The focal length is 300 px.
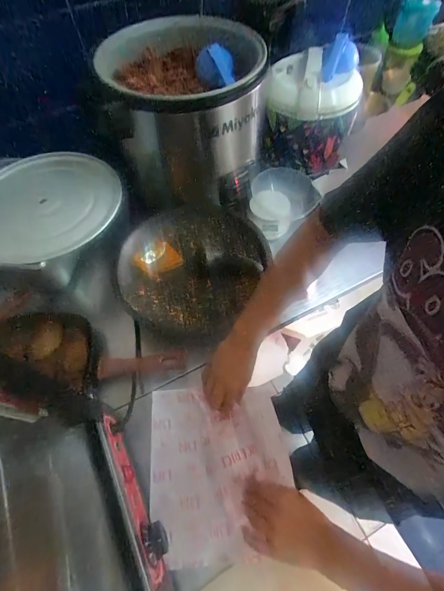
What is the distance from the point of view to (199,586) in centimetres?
46.3

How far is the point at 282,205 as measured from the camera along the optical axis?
0.822m

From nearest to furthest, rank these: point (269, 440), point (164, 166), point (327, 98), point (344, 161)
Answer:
point (269, 440) → point (164, 166) → point (327, 98) → point (344, 161)

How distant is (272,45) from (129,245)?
562mm

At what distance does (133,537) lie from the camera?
40.7 cm

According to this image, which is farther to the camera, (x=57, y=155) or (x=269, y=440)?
(x=57, y=155)

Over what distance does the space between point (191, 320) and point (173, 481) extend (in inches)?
11.55

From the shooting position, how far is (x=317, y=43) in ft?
2.557

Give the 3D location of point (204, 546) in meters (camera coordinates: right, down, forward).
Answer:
(-0.028, 0.405, 0.491)

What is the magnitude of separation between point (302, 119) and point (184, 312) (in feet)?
1.818

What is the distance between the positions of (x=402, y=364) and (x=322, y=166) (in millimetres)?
700

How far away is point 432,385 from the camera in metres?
0.278

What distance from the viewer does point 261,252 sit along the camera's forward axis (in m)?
0.691

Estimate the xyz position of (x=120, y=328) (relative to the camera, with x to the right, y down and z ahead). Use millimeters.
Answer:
(-229, 75, 689)

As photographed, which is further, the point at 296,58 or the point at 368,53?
the point at 368,53

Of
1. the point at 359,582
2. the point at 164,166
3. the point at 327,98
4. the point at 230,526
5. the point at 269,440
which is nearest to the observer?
the point at 359,582

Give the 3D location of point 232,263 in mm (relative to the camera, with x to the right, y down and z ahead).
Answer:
(25, -74, 691)

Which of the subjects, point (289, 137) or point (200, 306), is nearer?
point (200, 306)

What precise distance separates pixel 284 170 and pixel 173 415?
2.265 ft

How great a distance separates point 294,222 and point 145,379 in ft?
1.742

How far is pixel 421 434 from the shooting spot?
0.976 ft

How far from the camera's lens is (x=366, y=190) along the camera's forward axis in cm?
39.2

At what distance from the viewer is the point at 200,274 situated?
27.69 inches
